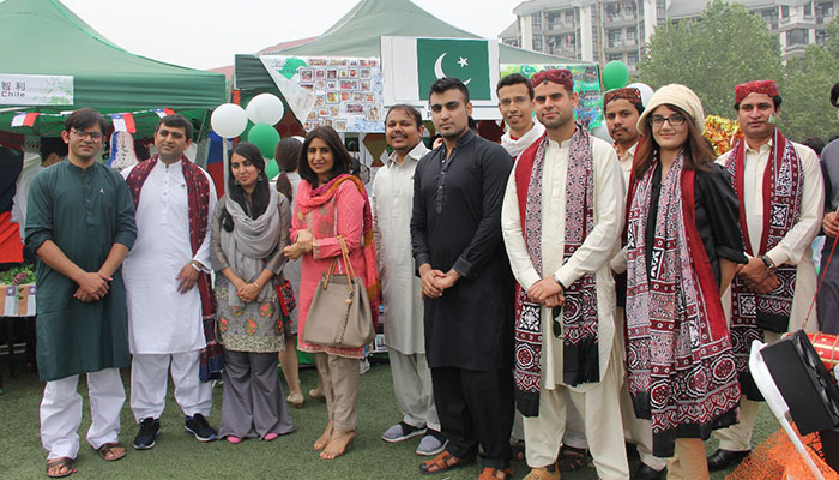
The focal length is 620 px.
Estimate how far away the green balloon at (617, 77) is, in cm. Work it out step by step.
Edges: (615, 60), (615, 89)
Real size ~ 28.4 cm
Apparent size = 89 - 60 = 29 px
Depth = focal length * real size / apparent size = 620 * 28.4 / 29 = 607.2 cm
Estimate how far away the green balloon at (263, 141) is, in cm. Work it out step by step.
Edges: (265, 123), (265, 158)
Real size ~ 29.8 cm
Apparent size = 158 - 123 = 35 px
Depth = focal length * real size / apparent size = 620 * 29.8 / 35 = 527.9 cm
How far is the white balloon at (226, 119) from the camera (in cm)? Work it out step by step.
Edges: (210, 121), (248, 121)
Real size ~ 30.8 cm
Apparent size = 248 - 210 = 38 px
Depth = focal length * real size / apparent size = 620 * 30.8 / 38 = 502.5 cm
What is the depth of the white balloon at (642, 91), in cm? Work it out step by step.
Edges: (629, 84), (647, 106)
Real size ~ 21.9 cm
Apparent size = sqrt((647 - 629)**2 + (106 - 84)**2) = 28 px
Depth = focal length * real size / apparent size = 620 * 21.9 / 28 = 484.9 cm
